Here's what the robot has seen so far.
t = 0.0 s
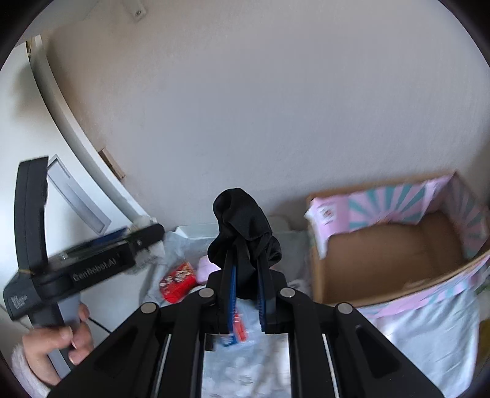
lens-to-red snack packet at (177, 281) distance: 33.2 cm
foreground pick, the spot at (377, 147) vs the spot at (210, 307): the spot at (210, 307)
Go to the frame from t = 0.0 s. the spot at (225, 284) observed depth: 8.2 cm
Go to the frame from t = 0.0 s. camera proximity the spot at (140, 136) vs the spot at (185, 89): the spot at (185, 89)
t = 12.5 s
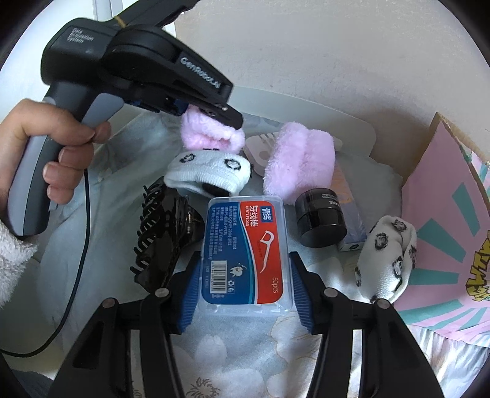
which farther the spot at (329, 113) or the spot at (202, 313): the spot at (329, 113)
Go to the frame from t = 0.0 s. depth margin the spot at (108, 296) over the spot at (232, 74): 12.4 cm
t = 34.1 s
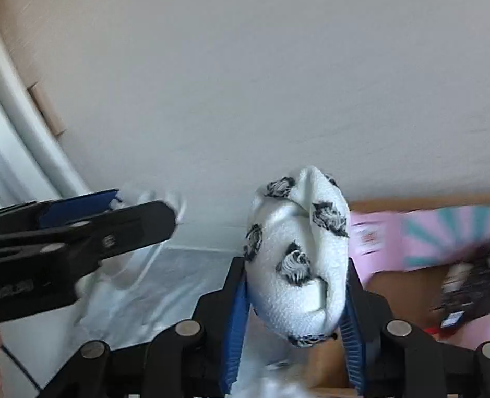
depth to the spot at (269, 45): 21.8 cm
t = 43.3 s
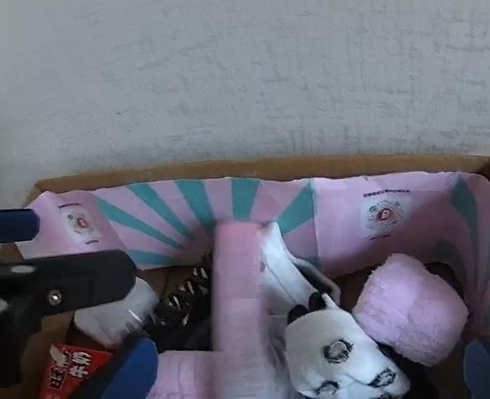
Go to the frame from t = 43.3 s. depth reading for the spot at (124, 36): 15.8 cm
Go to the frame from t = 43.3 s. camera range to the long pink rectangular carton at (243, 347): 15.7 cm
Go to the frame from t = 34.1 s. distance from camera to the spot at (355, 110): 23.6 cm
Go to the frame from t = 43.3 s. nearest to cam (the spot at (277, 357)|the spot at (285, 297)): the spot at (277, 357)
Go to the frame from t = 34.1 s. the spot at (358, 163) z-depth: 27.1 cm
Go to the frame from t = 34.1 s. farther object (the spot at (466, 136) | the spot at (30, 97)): the spot at (30, 97)
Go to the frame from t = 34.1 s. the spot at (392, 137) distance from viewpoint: 24.2 cm
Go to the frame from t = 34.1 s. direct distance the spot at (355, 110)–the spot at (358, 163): 5.5 cm
